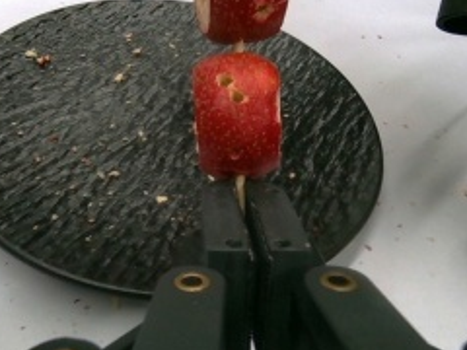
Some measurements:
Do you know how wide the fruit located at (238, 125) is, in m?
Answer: 0.018 meters
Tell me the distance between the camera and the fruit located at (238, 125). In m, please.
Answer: 0.088 meters
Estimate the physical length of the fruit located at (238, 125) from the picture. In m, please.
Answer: 0.026 meters
